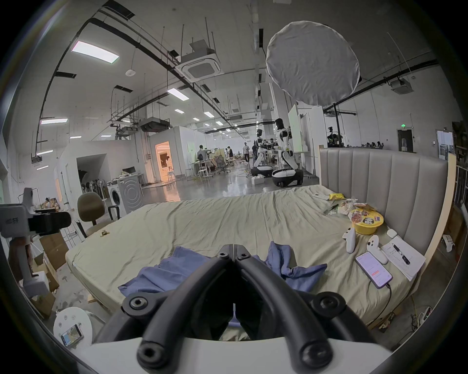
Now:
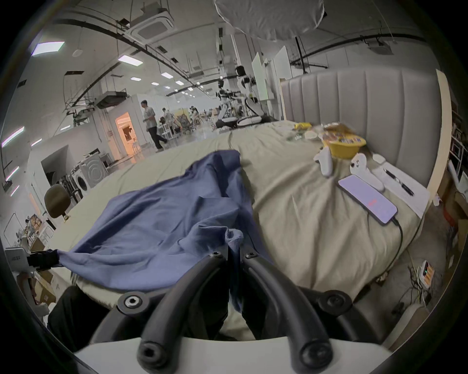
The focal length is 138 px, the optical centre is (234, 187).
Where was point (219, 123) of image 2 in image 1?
[254, 170]
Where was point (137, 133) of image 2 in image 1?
[173, 163]
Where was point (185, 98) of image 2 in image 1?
[222, 137]
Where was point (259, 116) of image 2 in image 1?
[293, 169]
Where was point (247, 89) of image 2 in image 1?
[284, 142]
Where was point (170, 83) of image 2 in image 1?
[210, 121]
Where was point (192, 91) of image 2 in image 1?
[229, 132]
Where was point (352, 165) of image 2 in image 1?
[369, 243]
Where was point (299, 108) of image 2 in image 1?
[334, 176]
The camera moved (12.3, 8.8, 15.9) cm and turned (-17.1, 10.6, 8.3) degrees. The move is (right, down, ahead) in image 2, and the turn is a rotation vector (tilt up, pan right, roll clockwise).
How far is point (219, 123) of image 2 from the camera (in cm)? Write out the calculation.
Same point in image 1: (254, 170)
Lens distortion: small
Corrected for the turn = (254, 170) rotated by (17.1, -10.6, -8.3) degrees = (223, 124)
Parallax in x = 223 - 219 = 4 px, too small to triangulate
Depth ≈ 378.1 cm
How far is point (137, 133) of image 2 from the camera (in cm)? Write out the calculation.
Same point in image 1: (173, 163)
Lens distortion: too large to triangulate
Depth ≈ 574.8 cm
